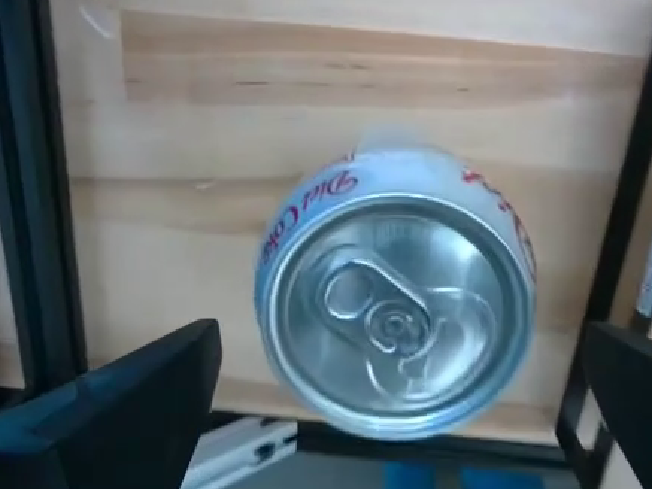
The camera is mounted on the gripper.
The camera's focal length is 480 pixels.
What is the distance between the point at (x=190, y=115) and the point at (x=130, y=315), measured point to point? I need it in m. Digits only.

0.107

The point at (x=558, y=292) — depth? I need it in m. Digits only.

0.218

depth of the point at (x=130, y=315)
I need it in m. Digits only.

0.252

Depth to the point at (x=190, y=115), please. I need it in m. Digits only.

0.216

